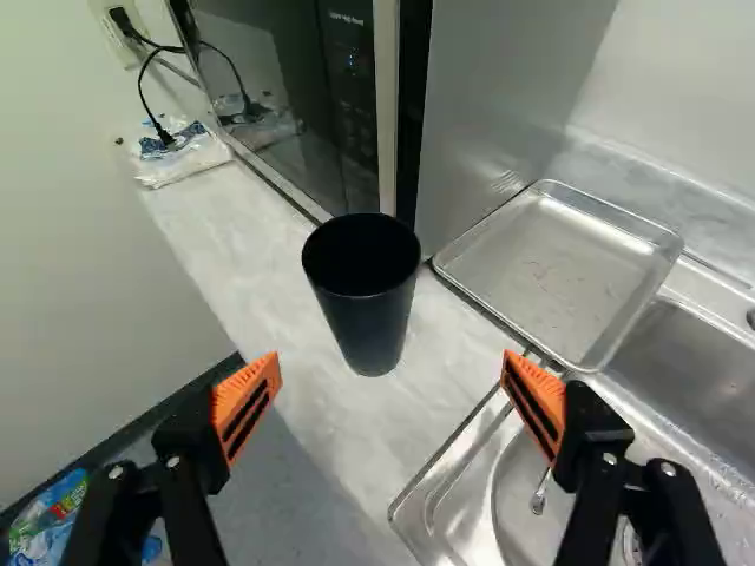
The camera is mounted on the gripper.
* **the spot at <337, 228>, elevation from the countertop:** 159 mm
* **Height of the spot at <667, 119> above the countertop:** 137 mm
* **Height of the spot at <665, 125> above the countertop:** 129 mm
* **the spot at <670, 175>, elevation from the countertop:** 78 mm
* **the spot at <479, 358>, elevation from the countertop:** 0 mm
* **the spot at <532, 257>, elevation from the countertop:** 0 mm
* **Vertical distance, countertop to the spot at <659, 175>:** 73 mm
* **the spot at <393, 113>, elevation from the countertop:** 227 mm
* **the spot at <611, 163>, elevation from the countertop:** 64 mm
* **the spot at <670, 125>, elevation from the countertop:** 131 mm
